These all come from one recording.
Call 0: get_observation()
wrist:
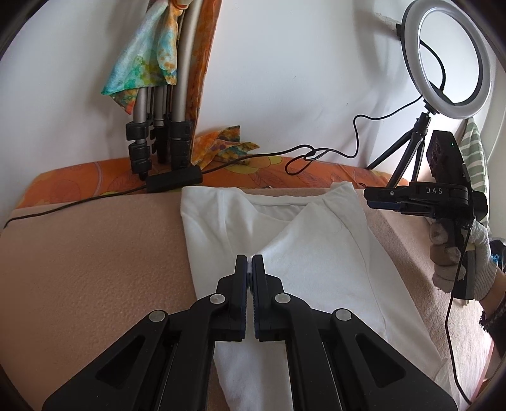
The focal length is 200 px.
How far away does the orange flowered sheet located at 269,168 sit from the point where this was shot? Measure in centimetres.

29.3

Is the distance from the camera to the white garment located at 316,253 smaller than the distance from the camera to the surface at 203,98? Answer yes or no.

yes

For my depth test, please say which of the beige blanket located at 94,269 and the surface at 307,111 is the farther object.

surface at 307,111

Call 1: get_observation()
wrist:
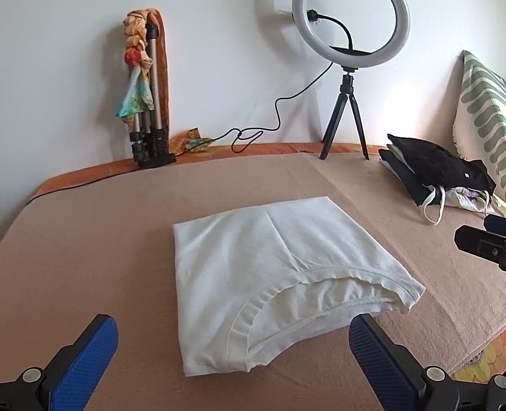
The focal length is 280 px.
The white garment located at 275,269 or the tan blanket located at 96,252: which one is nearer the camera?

white garment

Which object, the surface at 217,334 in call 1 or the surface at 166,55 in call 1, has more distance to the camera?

surface at 166,55 in call 1

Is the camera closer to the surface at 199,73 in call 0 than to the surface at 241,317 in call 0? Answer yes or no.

no

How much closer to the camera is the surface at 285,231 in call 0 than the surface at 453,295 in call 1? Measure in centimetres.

8.2

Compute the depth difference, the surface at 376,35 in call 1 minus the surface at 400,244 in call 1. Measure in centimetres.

22.3

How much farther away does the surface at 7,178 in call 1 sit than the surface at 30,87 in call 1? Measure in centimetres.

7.8

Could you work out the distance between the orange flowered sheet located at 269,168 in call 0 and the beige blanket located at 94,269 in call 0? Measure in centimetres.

26.2

